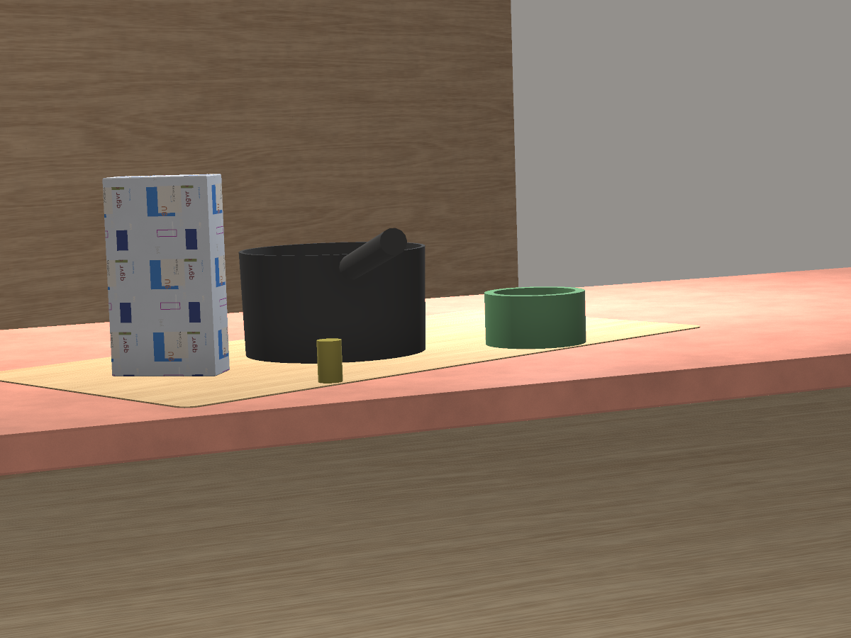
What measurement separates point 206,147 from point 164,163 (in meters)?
0.186

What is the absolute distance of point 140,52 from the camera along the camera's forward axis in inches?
220.49

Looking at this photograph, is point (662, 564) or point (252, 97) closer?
point (662, 564)

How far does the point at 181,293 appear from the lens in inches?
62.94

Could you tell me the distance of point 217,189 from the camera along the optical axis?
1609 millimetres

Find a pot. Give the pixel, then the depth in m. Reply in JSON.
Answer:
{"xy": [335, 299], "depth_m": 1.656}

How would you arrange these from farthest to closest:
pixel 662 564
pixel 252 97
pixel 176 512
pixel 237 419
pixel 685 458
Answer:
pixel 252 97, pixel 685 458, pixel 176 512, pixel 662 564, pixel 237 419

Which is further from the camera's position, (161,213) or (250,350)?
(250,350)

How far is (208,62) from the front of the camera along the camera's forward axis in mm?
5819

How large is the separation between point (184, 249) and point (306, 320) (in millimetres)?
133

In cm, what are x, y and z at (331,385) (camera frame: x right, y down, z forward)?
(-7.6, 5.4, 152.8)

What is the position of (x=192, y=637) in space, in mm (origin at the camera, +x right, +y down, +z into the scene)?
(-439, 601, 3586)

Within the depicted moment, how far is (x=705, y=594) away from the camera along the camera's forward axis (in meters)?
3.783

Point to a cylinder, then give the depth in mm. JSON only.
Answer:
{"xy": [330, 361], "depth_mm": 1534}

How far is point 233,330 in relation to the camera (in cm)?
196.2

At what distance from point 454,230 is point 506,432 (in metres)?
1.216

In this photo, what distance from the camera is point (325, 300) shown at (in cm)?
165.6

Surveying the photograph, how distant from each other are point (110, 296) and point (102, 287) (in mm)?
3969

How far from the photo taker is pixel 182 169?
5.754 metres
